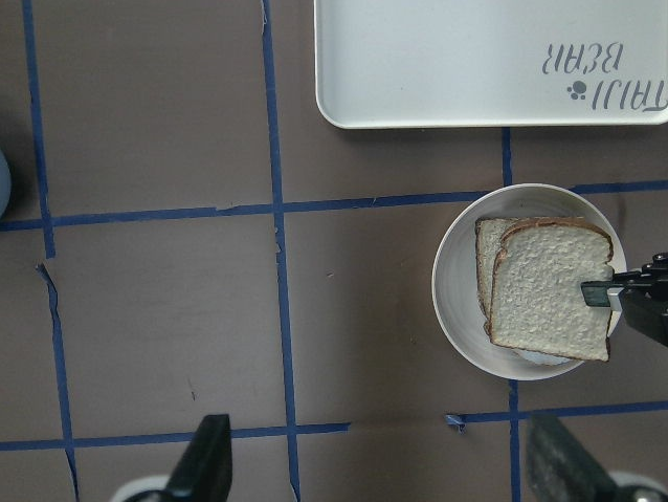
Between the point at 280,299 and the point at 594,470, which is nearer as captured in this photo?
the point at 594,470

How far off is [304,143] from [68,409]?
38.1 centimetres

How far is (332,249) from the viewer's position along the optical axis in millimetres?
513

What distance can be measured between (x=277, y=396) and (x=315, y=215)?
7.83 inches

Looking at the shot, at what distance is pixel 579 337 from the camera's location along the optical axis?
45.2 cm

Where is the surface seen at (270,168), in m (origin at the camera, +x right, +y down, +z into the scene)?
(-0.066, -0.086, 0.507)

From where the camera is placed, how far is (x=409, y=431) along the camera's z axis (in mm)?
526

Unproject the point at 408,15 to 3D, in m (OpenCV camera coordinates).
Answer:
(0.076, -0.241, 0.496)

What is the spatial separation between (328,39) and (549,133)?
24.9 cm

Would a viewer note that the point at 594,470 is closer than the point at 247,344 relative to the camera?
Yes

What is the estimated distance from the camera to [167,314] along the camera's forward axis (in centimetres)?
51.6

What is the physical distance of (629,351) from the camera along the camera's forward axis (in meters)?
0.52

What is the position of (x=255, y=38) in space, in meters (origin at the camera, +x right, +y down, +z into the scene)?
(-0.080, -0.218, 0.498)

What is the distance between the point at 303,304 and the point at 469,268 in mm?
179

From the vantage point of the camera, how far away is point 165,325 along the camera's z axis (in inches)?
20.37

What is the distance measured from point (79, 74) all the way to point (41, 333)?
0.27m

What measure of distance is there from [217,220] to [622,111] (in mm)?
438

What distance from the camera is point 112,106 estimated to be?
50.2 centimetres

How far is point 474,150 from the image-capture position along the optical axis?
0.51 meters

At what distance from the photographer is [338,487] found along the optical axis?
0.53 m
